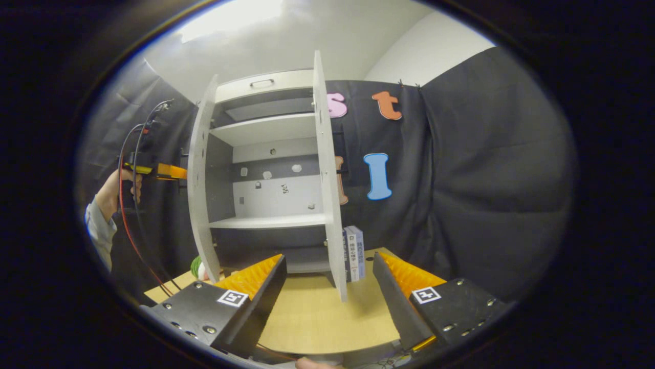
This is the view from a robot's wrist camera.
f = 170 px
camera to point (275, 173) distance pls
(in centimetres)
roughly 82.3 centimeters
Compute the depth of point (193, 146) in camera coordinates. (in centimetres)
roughly 41.0 centimeters
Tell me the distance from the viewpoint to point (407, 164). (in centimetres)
roughly 89.4 centimeters
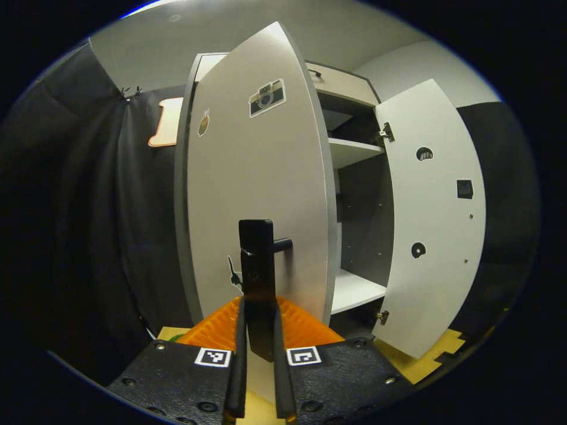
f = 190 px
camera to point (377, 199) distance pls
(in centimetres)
roughly 40.7 centimeters
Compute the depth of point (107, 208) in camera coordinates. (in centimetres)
roughly 45.6 centimeters
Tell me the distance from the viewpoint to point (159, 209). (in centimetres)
roughly 54.3 centimeters
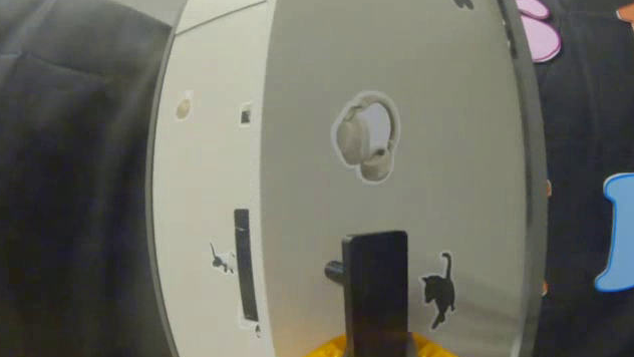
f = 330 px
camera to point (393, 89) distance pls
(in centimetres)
roughly 14.7 centimeters
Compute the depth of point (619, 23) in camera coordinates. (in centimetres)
roughly 40.3 centimeters
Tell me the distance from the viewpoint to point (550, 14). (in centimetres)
roughly 50.6 centimeters
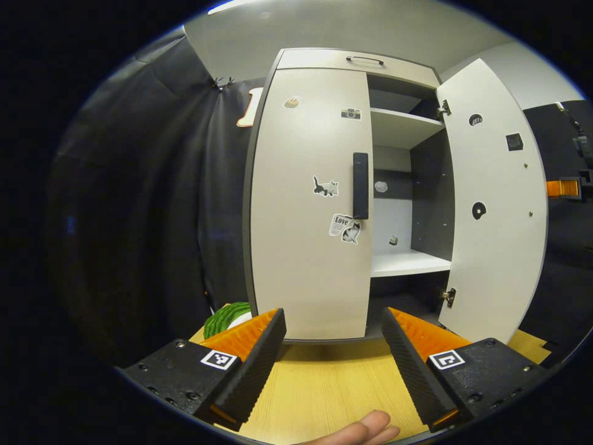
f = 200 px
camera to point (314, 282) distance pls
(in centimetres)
roughly 38.4 centimeters
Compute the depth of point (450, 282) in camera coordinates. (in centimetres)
roughly 38.1 centimeters
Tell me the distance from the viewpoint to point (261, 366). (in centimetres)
roughly 8.0 centimeters
